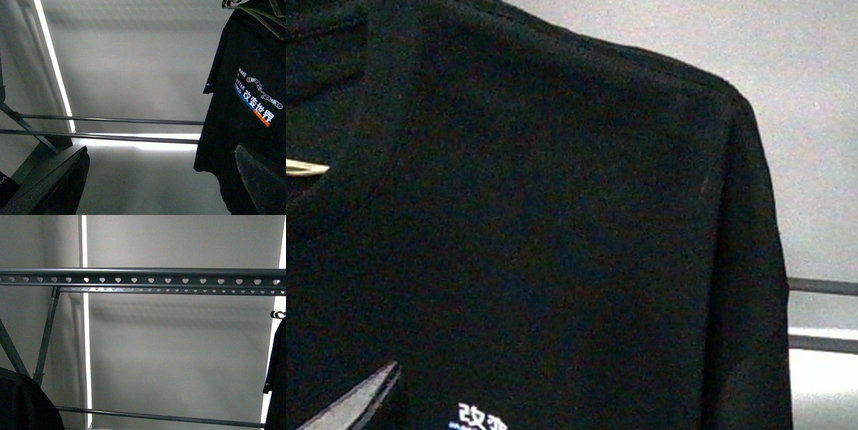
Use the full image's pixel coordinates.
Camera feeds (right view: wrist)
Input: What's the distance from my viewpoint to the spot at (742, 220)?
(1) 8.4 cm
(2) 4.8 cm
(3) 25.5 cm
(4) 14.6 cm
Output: (3)
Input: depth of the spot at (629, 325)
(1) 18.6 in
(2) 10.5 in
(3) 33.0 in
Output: (2)
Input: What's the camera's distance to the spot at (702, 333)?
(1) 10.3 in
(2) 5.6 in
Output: (1)
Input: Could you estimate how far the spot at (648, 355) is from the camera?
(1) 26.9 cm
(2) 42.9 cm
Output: (1)
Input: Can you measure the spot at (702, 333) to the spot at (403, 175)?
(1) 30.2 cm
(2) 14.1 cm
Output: (2)
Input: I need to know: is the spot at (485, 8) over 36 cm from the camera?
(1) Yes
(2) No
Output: (2)
